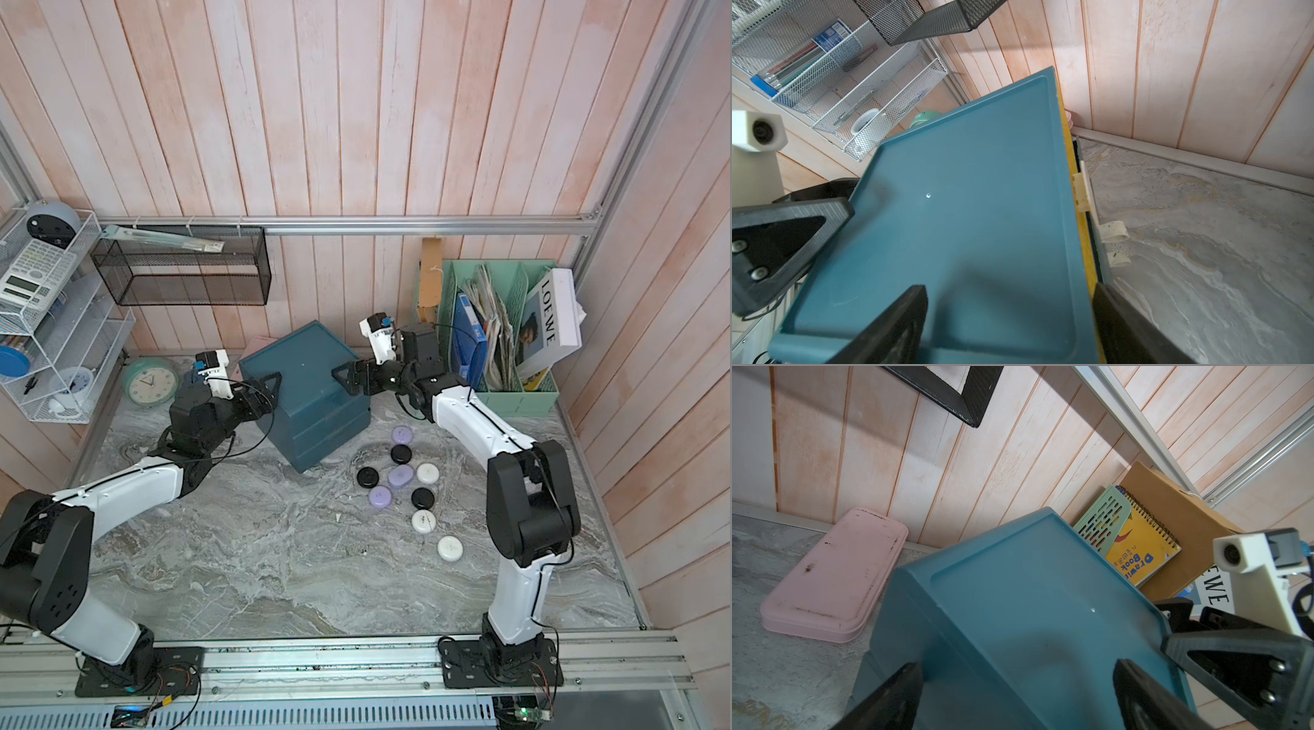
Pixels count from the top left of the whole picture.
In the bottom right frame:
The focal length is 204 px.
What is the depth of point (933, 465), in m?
0.34
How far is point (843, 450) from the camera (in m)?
0.29
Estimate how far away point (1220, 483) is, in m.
0.59
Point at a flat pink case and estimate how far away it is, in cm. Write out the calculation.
Location: (836, 574)
Edge pixels: (802, 637), (864, 509)
Size in the image = sqrt((864 - 802)^2 + (637 - 509)^2) = 142 px
True size: about 19.2 cm
Depth = focal length * true size / size in the image = 204 * 19.2 / 142 = 27.6 cm
